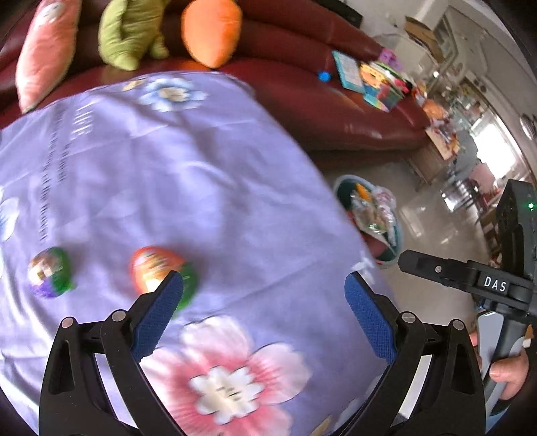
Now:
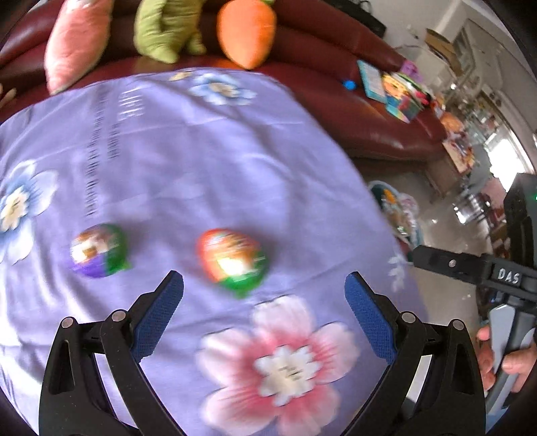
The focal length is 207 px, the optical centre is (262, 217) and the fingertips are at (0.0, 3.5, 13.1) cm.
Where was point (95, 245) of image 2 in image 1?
[42, 269]
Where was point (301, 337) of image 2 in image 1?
[237, 358]
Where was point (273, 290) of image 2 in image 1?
[203, 310]
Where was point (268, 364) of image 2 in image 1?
[203, 384]
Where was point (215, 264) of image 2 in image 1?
[144, 284]
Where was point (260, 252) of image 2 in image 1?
[183, 271]
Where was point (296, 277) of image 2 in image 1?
[229, 295]
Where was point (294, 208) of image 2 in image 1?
[231, 218]
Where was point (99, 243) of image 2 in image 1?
[45, 268]
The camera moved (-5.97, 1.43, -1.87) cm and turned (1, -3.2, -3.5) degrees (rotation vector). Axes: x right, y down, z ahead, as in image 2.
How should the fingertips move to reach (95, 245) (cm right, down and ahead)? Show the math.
Match in image 1: (42, 269)
Lens distortion: too large to triangulate
Estimated depth: about 13.2 cm
Right of the camera: about -14.2 cm
Down from the camera: about 2.3 cm
Offset = (right, down, depth) - fingertips = (-14.2, 2.3, 13.2) - (0.0, 3.5, 13.1) = (-14.2, -1.2, 0.1) cm
Between the fingers? no
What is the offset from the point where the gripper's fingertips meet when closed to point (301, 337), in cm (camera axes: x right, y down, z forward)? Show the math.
Match in image 1: (237, 358)
Lens distortion: too large to triangulate
Estimated depth: about 17.3 cm
Right of the camera: about 3.8 cm
Down from the camera: about 11.5 cm
Offset = (right, down, depth) - fingertips = (3.8, 11.5, 17.3) - (0.0, 3.5, 13.1) = (3.8, 8.0, 4.2) cm
Between the fingers? no
